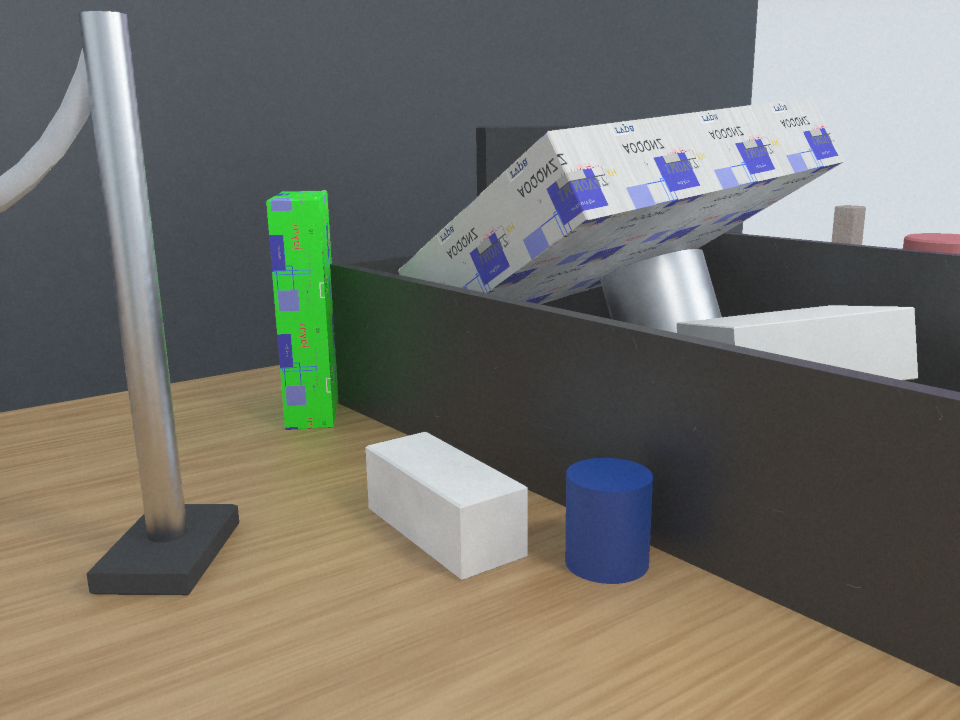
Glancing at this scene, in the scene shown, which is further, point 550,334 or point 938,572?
point 550,334

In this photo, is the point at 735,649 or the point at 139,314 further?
the point at 139,314

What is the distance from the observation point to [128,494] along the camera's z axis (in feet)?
1.773

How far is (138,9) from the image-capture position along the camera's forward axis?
302.0cm

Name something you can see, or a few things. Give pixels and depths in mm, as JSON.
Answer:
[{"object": "box", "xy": [304, 307], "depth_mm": 629}]

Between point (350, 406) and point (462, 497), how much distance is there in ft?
0.957

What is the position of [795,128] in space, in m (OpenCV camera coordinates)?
(0.246, -0.181, 0.652)

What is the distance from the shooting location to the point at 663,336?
0.430m

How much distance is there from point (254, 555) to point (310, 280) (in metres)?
0.235

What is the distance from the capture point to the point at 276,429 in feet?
2.149

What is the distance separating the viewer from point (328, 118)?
3.581 meters

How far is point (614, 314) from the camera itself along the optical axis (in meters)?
0.721

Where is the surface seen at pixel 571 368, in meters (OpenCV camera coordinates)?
(0.053, 0.005, 0.487)

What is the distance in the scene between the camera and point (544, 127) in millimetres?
2239

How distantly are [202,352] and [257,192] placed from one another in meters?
0.696

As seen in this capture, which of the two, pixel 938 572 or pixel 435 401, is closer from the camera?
pixel 938 572

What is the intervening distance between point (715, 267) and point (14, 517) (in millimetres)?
658

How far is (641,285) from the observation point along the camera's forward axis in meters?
0.693
